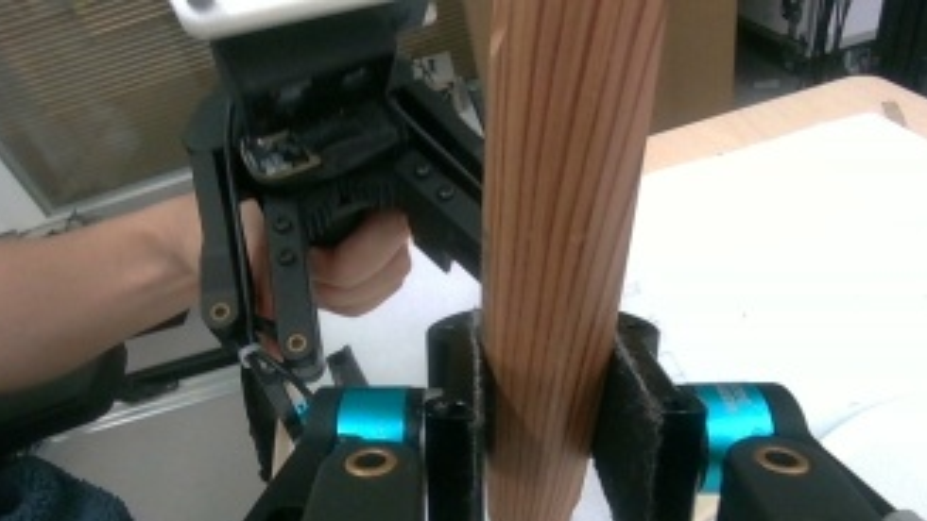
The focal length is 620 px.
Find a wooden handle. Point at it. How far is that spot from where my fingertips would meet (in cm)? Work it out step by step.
Where the fingertips would meet: pixel (523, 374), depth ≈ 11.2 cm
Wooden handle: pixel (576, 49), depth ≈ 6.3 cm
Forward = object depth - fingertip depth = 6.3 - 11.2 = -4.9 cm
Right of the fingertips ≈ 0.2 cm
Down from the fingertips ≈ -3.6 cm
Total distance = √(forward² + right² + down²) = √((-4.9)² + 0.2² + (-3.6)²) = 6.1 cm
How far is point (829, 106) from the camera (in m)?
0.57
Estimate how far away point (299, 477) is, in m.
0.07
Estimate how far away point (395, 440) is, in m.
0.07
